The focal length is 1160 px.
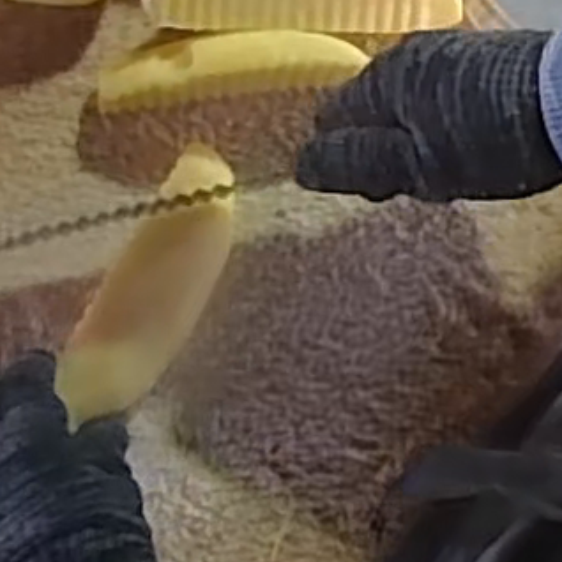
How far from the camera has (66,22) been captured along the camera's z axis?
537 mm

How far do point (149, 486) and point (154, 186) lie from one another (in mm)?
135

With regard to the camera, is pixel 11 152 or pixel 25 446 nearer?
pixel 25 446

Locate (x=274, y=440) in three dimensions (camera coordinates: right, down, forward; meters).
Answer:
(-0.003, 0.071, 0.529)

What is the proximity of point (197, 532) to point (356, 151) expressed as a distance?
18.7 cm

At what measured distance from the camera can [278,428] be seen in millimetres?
530

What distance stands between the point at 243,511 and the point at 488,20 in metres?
0.26

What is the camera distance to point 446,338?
0.54 meters

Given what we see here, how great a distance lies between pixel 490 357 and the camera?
0.55 m

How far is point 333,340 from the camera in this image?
21.14 inches

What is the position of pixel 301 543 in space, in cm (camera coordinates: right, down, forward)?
(0.8, 11.5, 52.7)

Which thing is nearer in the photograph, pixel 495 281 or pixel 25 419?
pixel 25 419

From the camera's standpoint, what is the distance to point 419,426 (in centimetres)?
53.8

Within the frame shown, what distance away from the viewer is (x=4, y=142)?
53.0 centimetres

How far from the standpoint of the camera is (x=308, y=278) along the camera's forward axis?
537 millimetres

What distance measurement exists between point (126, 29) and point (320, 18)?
0.09 m

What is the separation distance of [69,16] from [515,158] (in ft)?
0.75

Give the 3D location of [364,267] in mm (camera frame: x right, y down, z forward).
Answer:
(39, -6, 541)

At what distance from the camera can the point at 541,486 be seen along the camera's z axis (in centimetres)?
39.2

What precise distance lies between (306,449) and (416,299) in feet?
0.28

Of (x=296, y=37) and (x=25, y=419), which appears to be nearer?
(x=25, y=419)
